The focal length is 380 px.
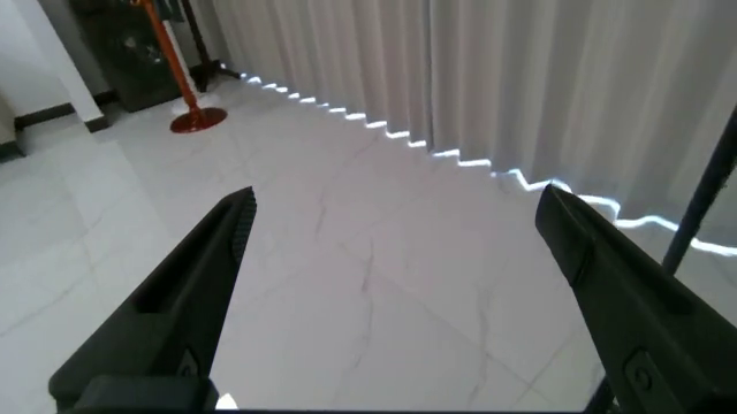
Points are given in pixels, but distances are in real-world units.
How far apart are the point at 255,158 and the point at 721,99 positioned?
1967 mm

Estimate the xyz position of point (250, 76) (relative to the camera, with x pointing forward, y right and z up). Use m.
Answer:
(3.349, -1.034, 1.190)

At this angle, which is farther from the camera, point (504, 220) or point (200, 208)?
point (200, 208)

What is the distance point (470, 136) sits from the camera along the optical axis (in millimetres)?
1758

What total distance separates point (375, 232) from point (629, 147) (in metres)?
0.975

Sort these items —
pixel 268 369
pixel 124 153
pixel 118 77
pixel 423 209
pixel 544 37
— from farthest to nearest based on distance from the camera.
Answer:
pixel 118 77 → pixel 124 153 → pixel 423 209 → pixel 544 37 → pixel 268 369

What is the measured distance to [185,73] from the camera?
287.4 centimetres

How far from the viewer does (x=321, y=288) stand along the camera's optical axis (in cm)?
130.8

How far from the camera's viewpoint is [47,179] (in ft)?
7.178

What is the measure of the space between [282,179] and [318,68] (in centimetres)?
101.1

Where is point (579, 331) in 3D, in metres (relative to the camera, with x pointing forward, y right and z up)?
(1.074, 0.622, -0.359)

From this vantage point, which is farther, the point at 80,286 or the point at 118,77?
the point at 118,77

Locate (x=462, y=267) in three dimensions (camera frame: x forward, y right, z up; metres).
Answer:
(1.326, 0.344, -0.210)

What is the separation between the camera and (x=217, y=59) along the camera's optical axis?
355.7cm

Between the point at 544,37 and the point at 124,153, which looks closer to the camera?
the point at 544,37

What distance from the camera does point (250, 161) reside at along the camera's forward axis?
2105mm

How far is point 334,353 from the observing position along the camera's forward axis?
1102 mm

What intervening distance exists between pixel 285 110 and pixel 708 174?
95.51 inches

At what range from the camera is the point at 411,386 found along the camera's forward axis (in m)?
0.997

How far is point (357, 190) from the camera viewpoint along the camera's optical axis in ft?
5.810

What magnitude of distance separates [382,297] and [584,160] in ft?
3.133

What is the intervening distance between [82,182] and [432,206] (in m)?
1.979

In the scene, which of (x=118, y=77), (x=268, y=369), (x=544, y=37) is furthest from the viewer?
(x=118, y=77)
